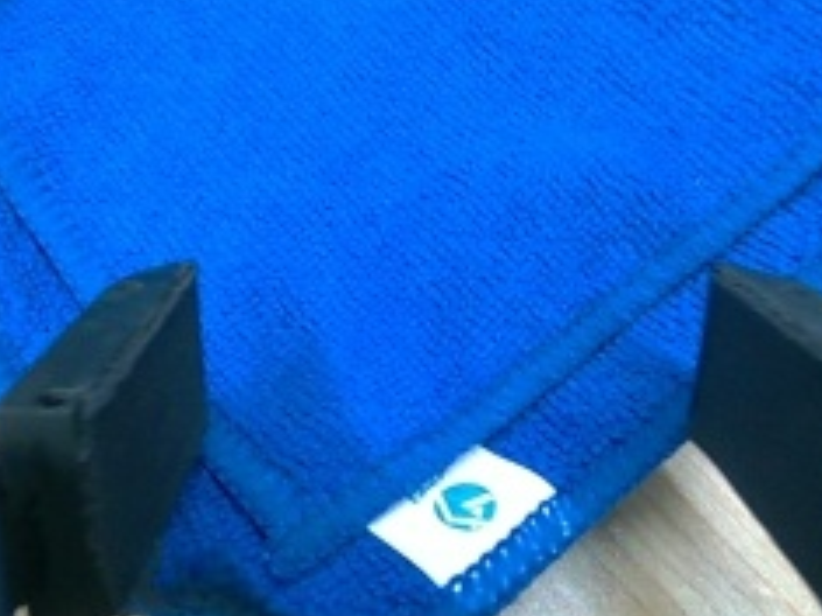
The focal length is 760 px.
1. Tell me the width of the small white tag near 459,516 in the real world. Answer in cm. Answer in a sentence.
It's about 1.1 centimetres across.
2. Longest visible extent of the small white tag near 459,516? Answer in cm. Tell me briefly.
Approximately 1.9 centimetres.
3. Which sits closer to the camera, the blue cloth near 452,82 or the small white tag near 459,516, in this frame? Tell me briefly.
Should be the small white tag.
